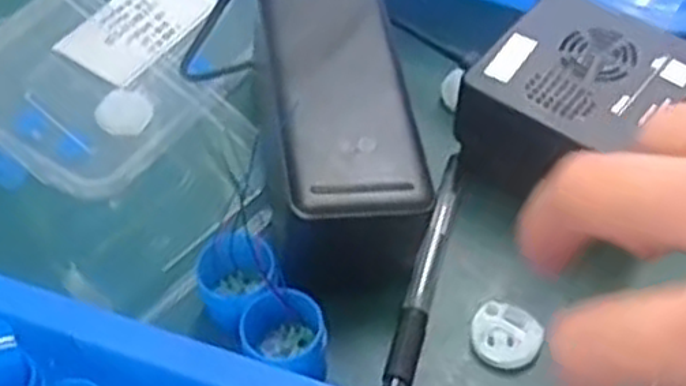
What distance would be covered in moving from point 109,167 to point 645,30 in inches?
9.10

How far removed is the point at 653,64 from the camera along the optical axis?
1.193 feet

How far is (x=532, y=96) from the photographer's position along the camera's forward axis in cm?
35.8

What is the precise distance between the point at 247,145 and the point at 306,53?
5.0 centimetres

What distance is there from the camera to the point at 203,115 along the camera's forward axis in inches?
16.11

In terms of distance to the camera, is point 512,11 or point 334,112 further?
point 512,11

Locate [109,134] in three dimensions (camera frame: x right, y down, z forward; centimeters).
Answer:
(-10.3, -2.6, 40.9)

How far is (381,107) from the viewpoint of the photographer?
35.5 centimetres

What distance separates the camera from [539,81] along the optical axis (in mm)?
361

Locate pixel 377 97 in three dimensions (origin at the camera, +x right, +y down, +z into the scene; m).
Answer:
(0.013, -0.037, 0.359)

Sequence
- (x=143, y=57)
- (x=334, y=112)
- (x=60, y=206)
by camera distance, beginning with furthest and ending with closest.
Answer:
1. (x=143, y=57)
2. (x=60, y=206)
3. (x=334, y=112)

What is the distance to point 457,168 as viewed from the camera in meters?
0.394

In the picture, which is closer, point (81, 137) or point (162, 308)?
point (162, 308)

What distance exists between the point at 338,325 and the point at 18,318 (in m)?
0.118

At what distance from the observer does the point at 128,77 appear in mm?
429

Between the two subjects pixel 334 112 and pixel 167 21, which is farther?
pixel 167 21

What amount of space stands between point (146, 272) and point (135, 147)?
0.063 meters

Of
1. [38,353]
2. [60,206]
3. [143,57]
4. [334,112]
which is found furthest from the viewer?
[143,57]

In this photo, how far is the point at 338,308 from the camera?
0.359 meters

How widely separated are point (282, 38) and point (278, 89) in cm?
2.6

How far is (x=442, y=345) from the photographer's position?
1.142 ft

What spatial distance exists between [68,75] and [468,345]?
0.223 m

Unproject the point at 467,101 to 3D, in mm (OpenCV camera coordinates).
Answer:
(49, -36, 369)
